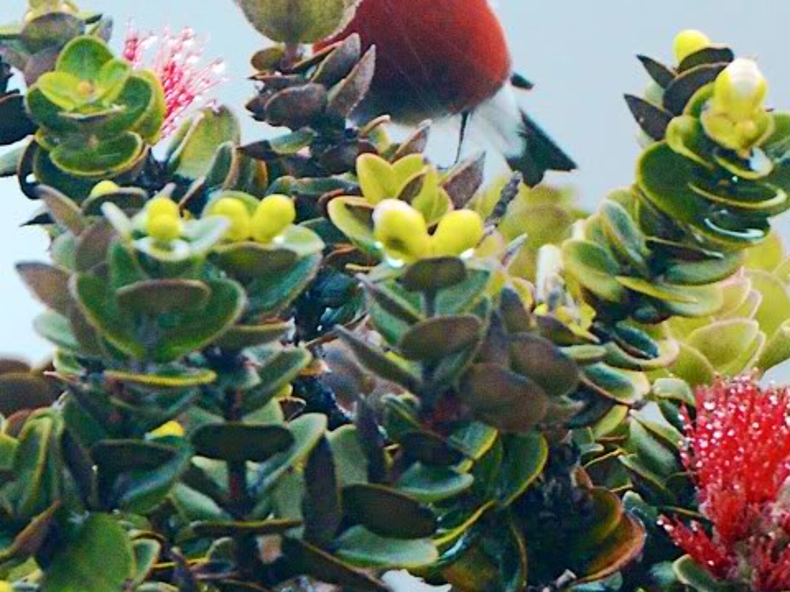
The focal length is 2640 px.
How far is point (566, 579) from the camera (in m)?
0.72
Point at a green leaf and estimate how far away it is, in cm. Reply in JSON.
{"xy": [293, 9], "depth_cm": 78.4}
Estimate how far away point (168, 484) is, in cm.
67.3
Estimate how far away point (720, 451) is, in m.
0.71
